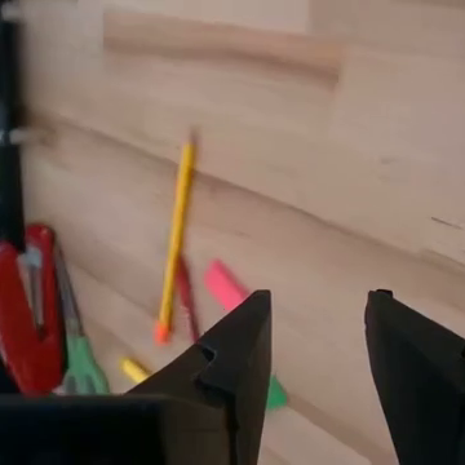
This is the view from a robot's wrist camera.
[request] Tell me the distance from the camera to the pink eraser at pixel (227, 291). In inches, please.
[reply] about 11 inches
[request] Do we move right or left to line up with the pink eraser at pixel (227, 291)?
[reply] left
